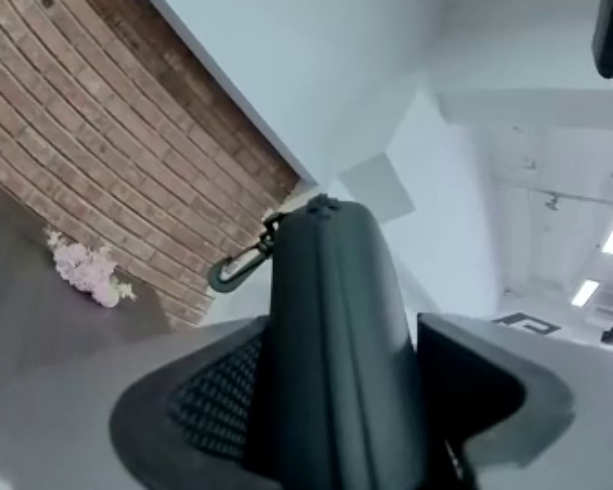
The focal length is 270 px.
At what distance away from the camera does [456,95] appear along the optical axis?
106.2cm

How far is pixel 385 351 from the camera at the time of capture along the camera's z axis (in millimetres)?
99

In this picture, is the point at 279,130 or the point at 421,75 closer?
the point at 279,130

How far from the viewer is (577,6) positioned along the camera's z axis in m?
0.699

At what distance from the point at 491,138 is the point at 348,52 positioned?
6.916 feet

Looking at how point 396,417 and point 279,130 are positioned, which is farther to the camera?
point 279,130

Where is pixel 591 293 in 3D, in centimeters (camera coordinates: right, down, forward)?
(450.7, 107.7, 317.5)

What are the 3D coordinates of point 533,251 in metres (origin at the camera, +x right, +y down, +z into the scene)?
(3.424, 0.260, 3.438)

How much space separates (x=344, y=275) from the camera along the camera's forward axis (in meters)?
0.108

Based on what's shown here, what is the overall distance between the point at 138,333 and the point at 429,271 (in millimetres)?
1879

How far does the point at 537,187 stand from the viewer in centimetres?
238.2

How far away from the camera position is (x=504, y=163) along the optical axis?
2402 millimetres

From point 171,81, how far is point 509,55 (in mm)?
1492

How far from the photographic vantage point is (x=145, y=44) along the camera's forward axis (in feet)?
2.127

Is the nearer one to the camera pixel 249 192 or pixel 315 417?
pixel 315 417

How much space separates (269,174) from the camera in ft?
3.549

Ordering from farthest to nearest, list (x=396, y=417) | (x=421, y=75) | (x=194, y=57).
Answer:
(x=421, y=75)
(x=194, y=57)
(x=396, y=417)

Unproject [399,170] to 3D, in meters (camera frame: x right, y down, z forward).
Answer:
(0.376, -0.294, 1.041)

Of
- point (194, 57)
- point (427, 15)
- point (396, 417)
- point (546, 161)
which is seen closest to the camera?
point (396, 417)

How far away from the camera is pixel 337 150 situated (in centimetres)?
109.2

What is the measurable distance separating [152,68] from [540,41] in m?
1.697

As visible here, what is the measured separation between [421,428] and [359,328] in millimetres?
42

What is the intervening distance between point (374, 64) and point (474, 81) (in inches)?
19.59
